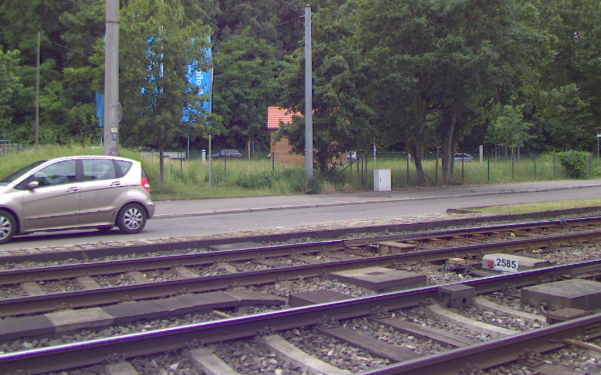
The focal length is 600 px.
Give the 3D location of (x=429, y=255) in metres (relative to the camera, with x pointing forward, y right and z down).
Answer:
(9.30, 1.90, 0.96)

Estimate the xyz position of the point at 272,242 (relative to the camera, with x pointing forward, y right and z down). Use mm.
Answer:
(9128, -441, 787)

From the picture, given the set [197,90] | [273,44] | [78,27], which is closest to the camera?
[197,90]

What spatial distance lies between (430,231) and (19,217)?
7.44 meters

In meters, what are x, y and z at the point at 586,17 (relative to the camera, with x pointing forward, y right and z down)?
(51.63, 23.79, -13.81)

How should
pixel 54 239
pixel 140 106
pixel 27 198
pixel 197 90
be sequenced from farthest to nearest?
pixel 197 90, pixel 140 106, pixel 27 198, pixel 54 239

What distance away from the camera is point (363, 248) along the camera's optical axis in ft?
31.2

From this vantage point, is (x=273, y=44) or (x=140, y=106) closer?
(x=140, y=106)

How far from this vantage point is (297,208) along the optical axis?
16.4 metres

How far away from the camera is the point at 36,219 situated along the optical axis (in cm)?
1062

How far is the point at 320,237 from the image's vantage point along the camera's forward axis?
9632 mm

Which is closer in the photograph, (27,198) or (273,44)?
(27,198)

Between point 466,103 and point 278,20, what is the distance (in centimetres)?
4485

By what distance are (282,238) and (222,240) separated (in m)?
1.15

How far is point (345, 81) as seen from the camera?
26.2 metres

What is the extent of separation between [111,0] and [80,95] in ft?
157

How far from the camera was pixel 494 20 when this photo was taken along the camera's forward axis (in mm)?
27271

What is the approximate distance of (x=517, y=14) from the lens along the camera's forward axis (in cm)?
3071

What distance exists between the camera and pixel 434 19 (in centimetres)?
2686

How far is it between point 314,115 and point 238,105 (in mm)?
37863

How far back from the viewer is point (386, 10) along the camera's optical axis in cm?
2648

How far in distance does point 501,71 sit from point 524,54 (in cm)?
156

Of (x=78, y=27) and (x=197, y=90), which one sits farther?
(x=78, y=27)
